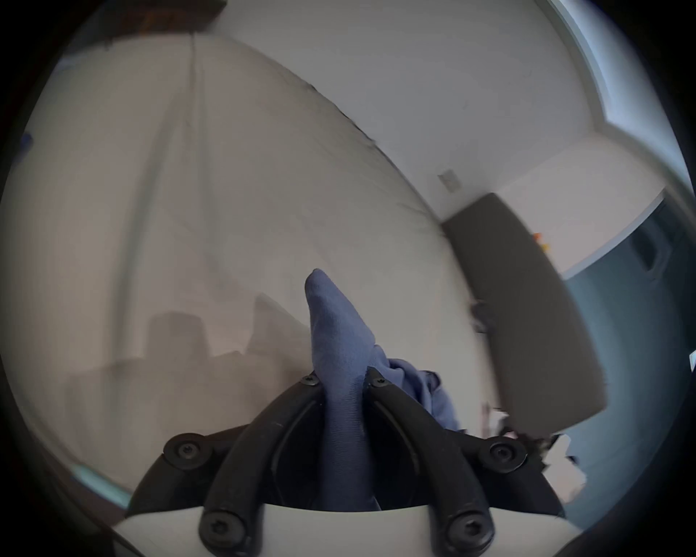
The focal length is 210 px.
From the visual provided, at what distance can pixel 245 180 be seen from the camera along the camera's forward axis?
0.786 ft

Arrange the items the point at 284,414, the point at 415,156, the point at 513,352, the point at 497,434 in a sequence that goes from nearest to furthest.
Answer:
the point at 284,414, the point at 497,434, the point at 513,352, the point at 415,156

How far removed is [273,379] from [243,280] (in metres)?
0.098

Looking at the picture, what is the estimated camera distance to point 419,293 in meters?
0.472

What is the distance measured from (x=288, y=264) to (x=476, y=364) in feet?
2.296

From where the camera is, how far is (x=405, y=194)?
95.0 cm

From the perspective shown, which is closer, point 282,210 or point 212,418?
point 212,418

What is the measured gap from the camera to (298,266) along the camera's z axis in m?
0.246

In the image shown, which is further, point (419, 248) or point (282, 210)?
point (419, 248)

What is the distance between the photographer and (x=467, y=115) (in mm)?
857

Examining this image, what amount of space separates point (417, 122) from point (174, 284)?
54.37 inches

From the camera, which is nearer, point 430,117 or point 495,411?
point 495,411

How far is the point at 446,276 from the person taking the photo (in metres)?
0.745

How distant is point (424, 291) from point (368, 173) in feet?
1.460

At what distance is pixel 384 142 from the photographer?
108.7cm

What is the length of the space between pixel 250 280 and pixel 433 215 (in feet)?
4.580

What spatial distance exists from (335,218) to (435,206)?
1314mm

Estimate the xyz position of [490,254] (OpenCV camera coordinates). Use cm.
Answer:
(81.7, -14.2, 99.7)

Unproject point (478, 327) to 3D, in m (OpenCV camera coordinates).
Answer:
(0.548, 0.203, 0.742)

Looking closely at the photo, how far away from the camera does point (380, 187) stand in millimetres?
671

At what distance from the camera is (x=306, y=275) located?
250 millimetres

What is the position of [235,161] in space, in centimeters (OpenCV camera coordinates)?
(-16.4, -17.2, 23.9)

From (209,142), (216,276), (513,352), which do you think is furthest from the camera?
(513,352)
